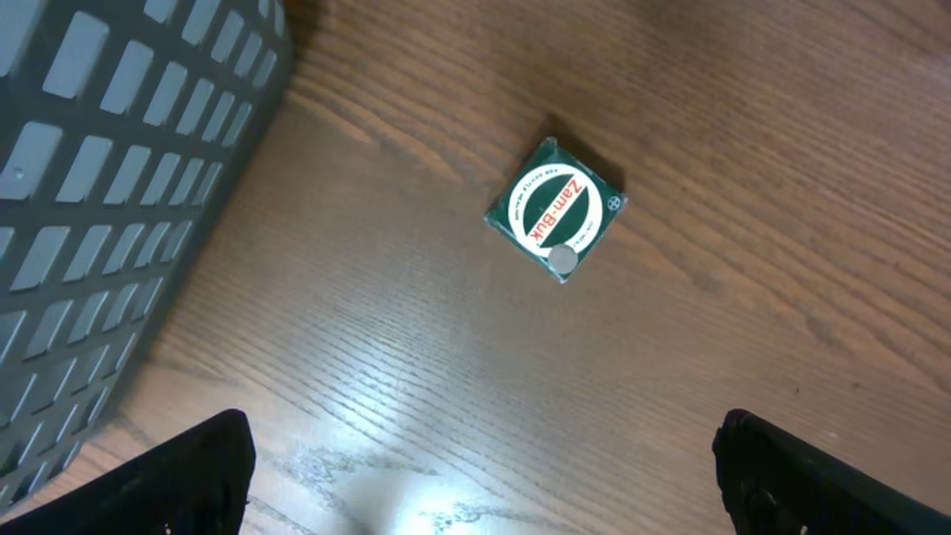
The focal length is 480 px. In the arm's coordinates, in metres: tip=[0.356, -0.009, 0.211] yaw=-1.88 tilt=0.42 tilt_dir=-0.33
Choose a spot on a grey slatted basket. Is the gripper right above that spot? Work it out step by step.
Grey slatted basket: pixel (143, 80)
Going straight down, the gripper lands at: (474, 309)
Error right in the image ≈ -0.121 m
Error up in the image ≈ 0.098 m
Image right, in the arm's axes = (cos(yaw), sin(yaw)) = (cos(-1.88), sin(-1.88)) = (-0.304, -0.953)
Image up, in the arm's axes = (-sin(yaw), cos(yaw)) = (0.953, -0.304)
Move = error right · image right + error up · image up = -0.121 · (-0.304, -0.953) + 0.098 · (0.953, -0.304) = (0.130, 0.086) m
Target = tip + move = (0.356, -0.009) + (0.130, 0.086) = (0.486, 0.077) m
Distance to move = √(0.130² + 0.086²) = 0.156 m
Lined up (within 0.02 m)? 0.156 ≥ 0.02, so no
